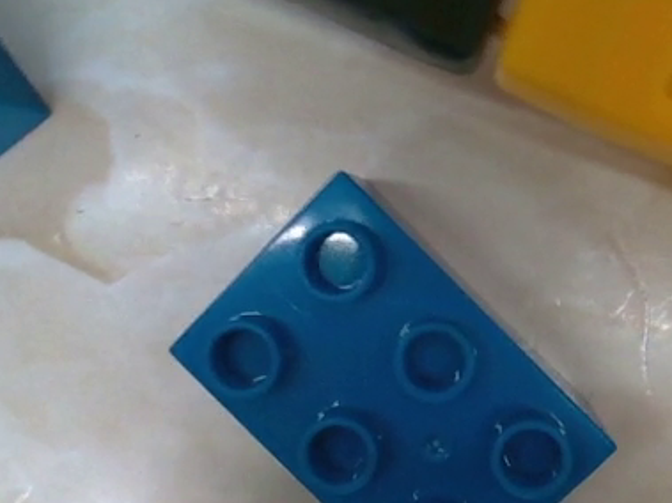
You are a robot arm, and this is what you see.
The surface at x=203, y=100 is how far from the camera? Roughly is fine. -> I'd estimate 11cm.
Report the point-to-point distance between the surface at x=662, y=365 and the blue six-stud brick at pixel x=392, y=411. Roughly is fine. -> It's about 4cm.
Is the blue six-stud brick at pixel x=392, y=411 less than 20cm from the camera? (yes/no) -> Yes
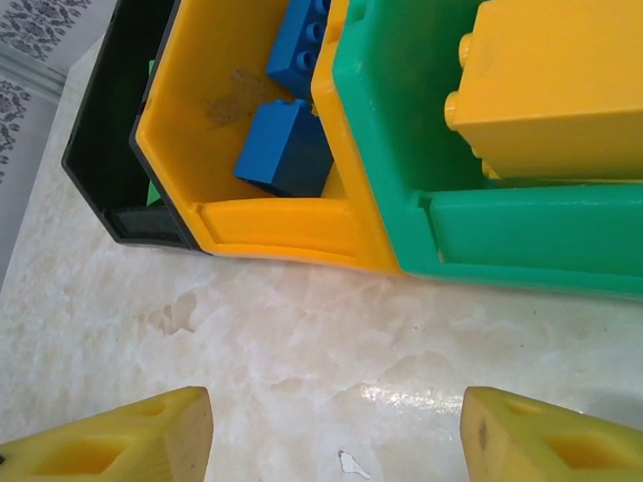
The large yellow-orange brick at pixel x=569, y=82 is how far from the camera? Roughly is fine. -> I'd estimate 8cm.
Report the point-to-point distance between the surface at x=470, y=48 and the surface at x=341, y=290. Roughly is fine. -> It's about 12cm.
Is the surface at x=493, y=132 less than 20cm from the camera? (yes/no) -> Yes
